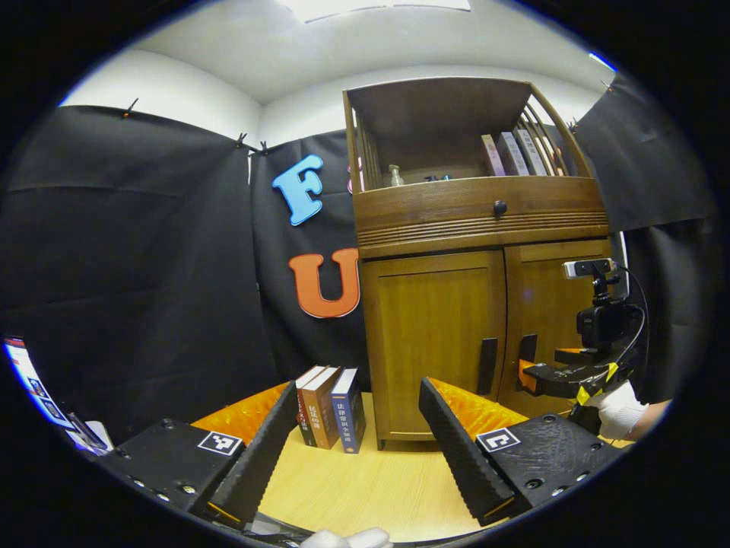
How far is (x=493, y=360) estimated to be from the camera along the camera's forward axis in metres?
0.384

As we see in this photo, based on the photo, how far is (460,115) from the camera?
0.579 meters

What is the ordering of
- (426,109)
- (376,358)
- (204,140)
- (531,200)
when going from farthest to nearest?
(204,140) > (426,109) > (376,358) > (531,200)

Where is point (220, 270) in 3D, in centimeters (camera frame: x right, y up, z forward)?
(-53.0, 1.6, 78.0)

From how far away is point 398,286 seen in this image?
446mm

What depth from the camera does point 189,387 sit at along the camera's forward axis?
0.569 meters

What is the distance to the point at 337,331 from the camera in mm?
944

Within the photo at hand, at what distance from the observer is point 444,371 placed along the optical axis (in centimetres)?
43.4

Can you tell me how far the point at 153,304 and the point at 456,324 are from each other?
32.69 inches

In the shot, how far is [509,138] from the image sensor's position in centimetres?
53.2

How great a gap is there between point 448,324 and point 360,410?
0.409 metres

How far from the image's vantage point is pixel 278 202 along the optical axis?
0.999 m

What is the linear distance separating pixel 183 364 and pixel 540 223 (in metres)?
1.040

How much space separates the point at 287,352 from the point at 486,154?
1.150 metres

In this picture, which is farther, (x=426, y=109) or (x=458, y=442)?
(x=426, y=109)

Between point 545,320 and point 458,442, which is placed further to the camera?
point 545,320

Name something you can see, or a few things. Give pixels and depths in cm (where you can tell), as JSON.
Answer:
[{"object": "small bottle", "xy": [395, 177], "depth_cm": 75.3}, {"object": "table", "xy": [365, 488]}, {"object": "round knob", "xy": [499, 208], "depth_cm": 37.4}, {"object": "cabinet", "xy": [479, 304], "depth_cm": 40.8}]

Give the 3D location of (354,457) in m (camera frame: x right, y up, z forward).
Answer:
(-0.025, -0.560, 0.477)
